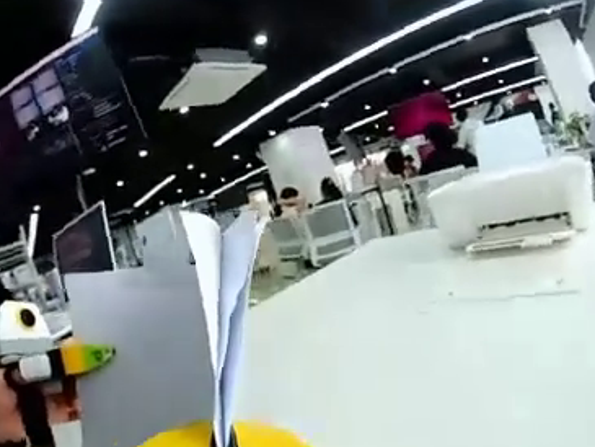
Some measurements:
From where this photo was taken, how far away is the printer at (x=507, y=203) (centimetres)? It's about 68.1 cm away.
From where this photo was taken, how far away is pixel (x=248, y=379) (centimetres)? It's about 45.3 cm away.
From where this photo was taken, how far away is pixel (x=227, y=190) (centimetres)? It's about 531.4 cm away.
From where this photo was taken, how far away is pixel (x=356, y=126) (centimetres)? It's about 603.8 cm away.
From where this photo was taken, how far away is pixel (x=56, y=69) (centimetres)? It's about 67.6 cm away.
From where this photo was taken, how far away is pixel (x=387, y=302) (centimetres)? It's about 60.1 cm away.
